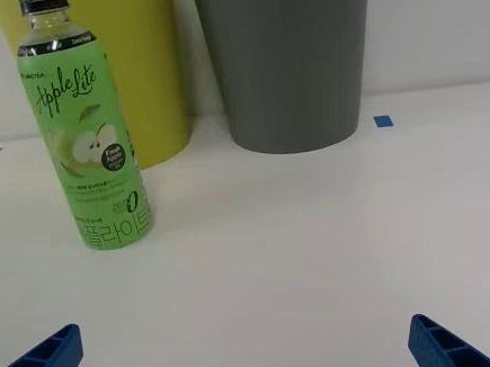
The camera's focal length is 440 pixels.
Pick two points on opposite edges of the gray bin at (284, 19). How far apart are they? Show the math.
True span ≈ 16.6 cm
Opposite edges: (208, 45), (365, 18)
Apparent span = √((365 - 208)² + (45 - 18)²) = 159 px
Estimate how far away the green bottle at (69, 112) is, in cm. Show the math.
True span ≈ 6.0 cm
Opposite edges: (38, 123), (117, 97)
Apparent span = √((117 - 38)² + (123 - 97)²) = 83 px
Distance = focal length · true span / apparent span = 440 · 6.0 / 83 = 31.8 cm
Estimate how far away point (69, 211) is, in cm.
44.8
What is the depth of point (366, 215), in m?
0.36
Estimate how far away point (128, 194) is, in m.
0.36
